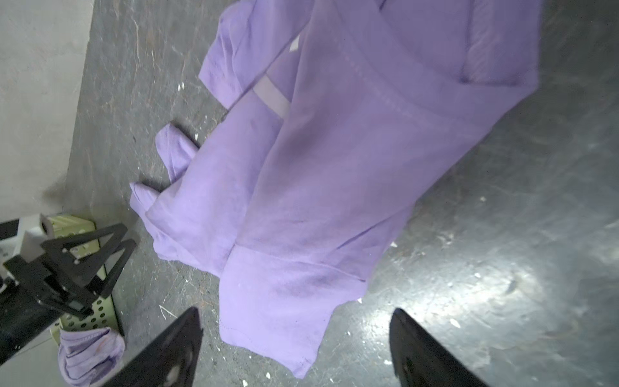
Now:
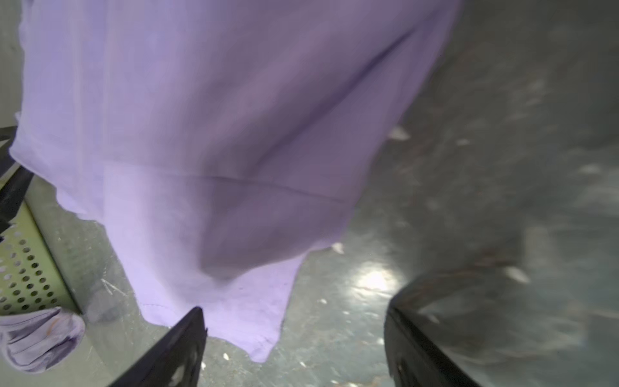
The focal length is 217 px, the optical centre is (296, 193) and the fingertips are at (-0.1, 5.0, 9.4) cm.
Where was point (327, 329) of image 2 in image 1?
[350, 353]
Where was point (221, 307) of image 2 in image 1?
[282, 334]
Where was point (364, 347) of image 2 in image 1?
[375, 366]
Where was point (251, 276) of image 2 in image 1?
[302, 313]
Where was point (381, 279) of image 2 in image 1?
[384, 321]
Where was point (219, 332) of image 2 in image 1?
[272, 353]
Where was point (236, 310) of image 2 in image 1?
[291, 336]
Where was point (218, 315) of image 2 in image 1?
[279, 339]
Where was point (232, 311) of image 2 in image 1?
[288, 337]
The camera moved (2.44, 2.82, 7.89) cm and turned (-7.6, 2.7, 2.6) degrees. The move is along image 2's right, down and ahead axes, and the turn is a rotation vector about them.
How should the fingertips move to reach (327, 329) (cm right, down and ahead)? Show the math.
In image 1: (350, 353)
Lens distortion: small, but non-square pixels can throw off triangulation
Estimated depth: about 11.6 cm
Right of the camera: about 1.6 cm
Down from the camera: about 6.8 cm
From the fingertips = (right, down, depth) - fingertips = (1.6, 6.8, 11.6) - (-0.1, 5.0, 9.4) = (1.7, 1.8, 2.2) cm
Between the fingers? no
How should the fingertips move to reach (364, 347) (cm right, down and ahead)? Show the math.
In image 1: (375, 366)
Lens distortion: small, but non-square pixels can throw off triangulation
Estimated depth: about 10.7 cm
Right of the camera: about 3.4 cm
Down from the camera: about 7.1 cm
From the fingertips = (right, down, depth) - fingertips = (3.4, 7.1, 10.7) - (-0.1, 5.0, 9.4) = (3.5, 2.1, 1.3) cm
Between the fingers? no
